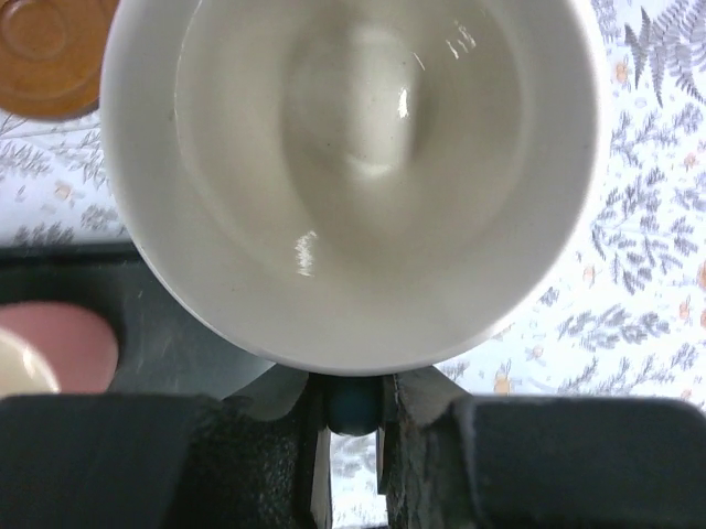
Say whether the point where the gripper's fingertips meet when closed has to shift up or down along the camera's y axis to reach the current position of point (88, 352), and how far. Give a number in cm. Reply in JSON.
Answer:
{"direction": "down", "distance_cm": 2.7}

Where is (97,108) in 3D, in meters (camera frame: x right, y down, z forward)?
(-0.170, -0.106, 0.280)

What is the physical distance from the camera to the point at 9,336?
19.1 centimetres

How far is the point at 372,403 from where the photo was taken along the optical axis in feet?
0.333

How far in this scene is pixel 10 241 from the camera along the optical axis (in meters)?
0.280

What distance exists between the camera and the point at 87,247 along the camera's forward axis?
0.887 ft

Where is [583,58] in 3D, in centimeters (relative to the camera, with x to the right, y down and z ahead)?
(3.6, -3.4, 6.9)

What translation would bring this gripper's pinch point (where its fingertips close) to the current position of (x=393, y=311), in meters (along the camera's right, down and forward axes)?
(0.009, -0.009, -0.055)

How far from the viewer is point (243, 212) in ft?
0.319

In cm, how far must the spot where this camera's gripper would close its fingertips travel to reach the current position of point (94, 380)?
17.2

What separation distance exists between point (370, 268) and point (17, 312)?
8.30 inches

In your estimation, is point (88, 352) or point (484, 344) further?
point (484, 344)

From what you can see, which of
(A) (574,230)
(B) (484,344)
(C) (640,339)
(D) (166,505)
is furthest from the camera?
(C) (640,339)

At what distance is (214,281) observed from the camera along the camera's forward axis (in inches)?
3.22

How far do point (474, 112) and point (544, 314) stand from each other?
280mm

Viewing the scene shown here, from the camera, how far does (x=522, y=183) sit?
0.088m

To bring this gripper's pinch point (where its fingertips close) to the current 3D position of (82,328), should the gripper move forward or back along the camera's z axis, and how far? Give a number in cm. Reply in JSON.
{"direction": "forward", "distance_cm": 9.5}

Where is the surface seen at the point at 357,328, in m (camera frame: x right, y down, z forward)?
(0.000, 0.012, 0.091)

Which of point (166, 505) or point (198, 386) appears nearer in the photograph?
point (166, 505)

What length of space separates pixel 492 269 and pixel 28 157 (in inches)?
12.43

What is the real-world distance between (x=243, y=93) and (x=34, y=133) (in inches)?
10.19

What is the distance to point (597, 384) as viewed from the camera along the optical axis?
0.359 m

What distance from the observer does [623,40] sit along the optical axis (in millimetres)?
337

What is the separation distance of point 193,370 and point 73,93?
0.645 feet

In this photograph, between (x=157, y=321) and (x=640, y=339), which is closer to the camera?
(x=157, y=321)

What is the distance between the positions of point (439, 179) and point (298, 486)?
84mm

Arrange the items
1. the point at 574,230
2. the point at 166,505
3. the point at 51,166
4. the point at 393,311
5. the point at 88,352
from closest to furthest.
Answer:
the point at 166,505
the point at 574,230
the point at 393,311
the point at 88,352
the point at 51,166
